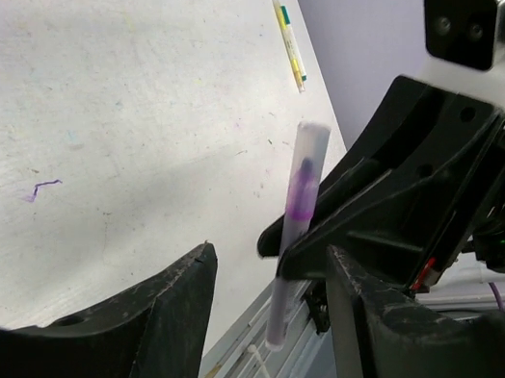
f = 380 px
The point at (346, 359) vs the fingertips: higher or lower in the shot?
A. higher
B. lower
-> B. lower
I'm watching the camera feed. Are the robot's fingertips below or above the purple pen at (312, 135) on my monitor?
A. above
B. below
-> B. below
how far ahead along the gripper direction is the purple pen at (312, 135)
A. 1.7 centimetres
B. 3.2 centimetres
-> B. 3.2 centimetres
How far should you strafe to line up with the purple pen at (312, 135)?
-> right: 1.6 centimetres
